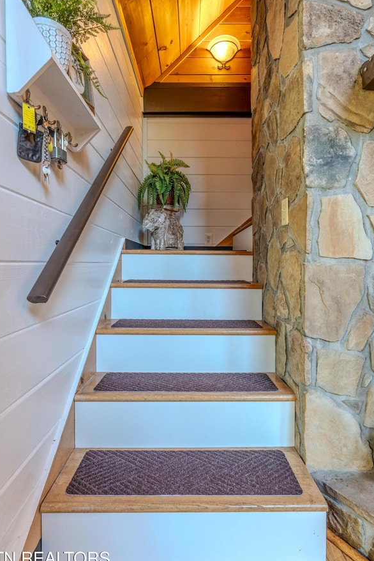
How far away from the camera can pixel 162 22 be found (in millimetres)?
2656

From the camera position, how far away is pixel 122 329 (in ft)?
5.08

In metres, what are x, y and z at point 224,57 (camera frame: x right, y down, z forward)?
(0.37, -2.18, 3.06)

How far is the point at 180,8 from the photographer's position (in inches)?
106

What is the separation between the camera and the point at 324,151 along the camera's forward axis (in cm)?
122

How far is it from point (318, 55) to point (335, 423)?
1433 mm

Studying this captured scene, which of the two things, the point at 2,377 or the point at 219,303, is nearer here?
the point at 2,377

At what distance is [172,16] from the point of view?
106 inches

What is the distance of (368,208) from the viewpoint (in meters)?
1.21

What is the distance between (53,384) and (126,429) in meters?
0.37

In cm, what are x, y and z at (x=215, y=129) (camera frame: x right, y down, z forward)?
(30, -159, 331)

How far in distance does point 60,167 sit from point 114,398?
0.92 meters

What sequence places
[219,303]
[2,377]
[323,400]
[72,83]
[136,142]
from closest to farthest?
1. [2,377]
2. [72,83]
3. [323,400]
4. [219,303]
5. [136,142]

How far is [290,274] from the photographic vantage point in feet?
4.59

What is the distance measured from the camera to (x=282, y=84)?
149 centimetres

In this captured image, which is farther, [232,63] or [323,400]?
[232,63]

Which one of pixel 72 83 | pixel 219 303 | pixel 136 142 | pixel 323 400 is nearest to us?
pixel 72 83

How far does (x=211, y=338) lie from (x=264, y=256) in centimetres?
62

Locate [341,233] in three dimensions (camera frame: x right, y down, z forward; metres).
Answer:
(0.60, -0.18, 1.22)

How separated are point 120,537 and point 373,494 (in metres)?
0.88

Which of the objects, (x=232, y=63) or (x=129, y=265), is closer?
(x=129, y=265)

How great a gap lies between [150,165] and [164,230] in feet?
2.19

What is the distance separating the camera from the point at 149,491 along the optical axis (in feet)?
3.43
